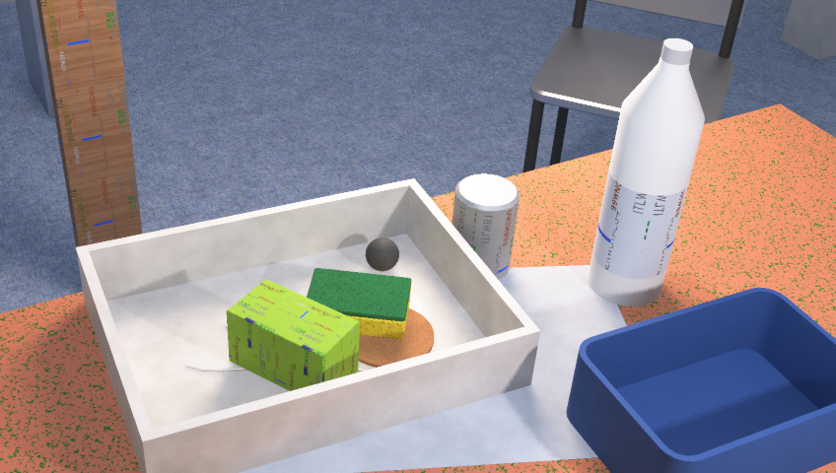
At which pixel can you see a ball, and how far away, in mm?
(382, 254), 1208 mm

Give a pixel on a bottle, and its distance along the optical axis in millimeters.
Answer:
[647, 181], 1116 millimeters

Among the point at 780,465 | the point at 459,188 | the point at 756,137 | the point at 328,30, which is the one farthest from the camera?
the point at 328,30

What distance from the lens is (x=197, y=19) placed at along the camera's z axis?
369.4 cm

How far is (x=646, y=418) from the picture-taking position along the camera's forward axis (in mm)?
1064

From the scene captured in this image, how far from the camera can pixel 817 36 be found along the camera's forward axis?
12.152 ft

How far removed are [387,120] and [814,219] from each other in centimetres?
193.7

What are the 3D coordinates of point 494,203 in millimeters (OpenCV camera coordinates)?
(86, -37, 1173)

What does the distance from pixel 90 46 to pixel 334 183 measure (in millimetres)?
922

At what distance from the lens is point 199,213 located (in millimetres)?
2738

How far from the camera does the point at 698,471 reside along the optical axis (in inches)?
36.27

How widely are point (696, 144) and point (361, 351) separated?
418 mm

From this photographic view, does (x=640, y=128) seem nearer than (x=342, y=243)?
Yes

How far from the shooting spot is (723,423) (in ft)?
3.496

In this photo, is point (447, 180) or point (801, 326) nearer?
point (801, 326)

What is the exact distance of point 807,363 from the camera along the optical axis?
109.1 centimetres

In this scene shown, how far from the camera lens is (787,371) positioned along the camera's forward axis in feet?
3.684

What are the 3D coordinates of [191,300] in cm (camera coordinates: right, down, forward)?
(-25.3, 7.1, 117.0)

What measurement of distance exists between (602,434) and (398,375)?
20.4 cm
